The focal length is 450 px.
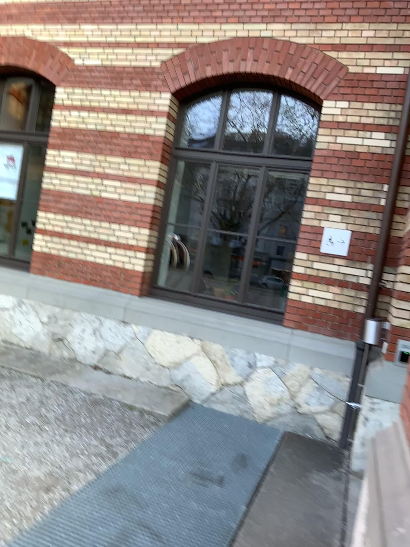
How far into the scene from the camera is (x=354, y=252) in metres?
4.45

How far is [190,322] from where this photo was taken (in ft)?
16.2

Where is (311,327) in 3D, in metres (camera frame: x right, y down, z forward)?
(1.09, 0.60, 4.61)

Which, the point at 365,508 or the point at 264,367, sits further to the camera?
the point at 264,367

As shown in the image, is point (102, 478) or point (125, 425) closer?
point (102, 478)

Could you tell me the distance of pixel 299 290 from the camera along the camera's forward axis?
4.64m

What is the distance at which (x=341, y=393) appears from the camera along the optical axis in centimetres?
439

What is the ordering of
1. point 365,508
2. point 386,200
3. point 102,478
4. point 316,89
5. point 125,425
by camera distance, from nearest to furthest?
point 365,508, point 102,478, point 125,425, point 386,200, point 316,89

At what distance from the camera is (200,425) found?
4328 mm

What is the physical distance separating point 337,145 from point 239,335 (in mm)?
2176

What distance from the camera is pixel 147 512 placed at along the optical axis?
2785 millimetres

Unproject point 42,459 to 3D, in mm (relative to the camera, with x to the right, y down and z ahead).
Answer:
(-1137, 1350, 3193)

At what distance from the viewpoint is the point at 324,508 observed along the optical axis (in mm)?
3092

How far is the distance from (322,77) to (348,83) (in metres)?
0.27

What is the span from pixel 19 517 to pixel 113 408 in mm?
1731

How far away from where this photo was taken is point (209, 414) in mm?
4641

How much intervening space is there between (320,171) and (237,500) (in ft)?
10.3

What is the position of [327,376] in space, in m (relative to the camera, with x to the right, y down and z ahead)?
(1.20, 1.06, 4.44)

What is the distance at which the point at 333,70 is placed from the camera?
15.1ft

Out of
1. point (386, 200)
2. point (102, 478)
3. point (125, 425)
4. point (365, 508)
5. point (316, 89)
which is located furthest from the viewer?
point (316, 89)

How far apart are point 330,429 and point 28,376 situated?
10.2ft

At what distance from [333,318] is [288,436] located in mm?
1219

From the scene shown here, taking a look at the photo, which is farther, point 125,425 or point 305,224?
point 305,224
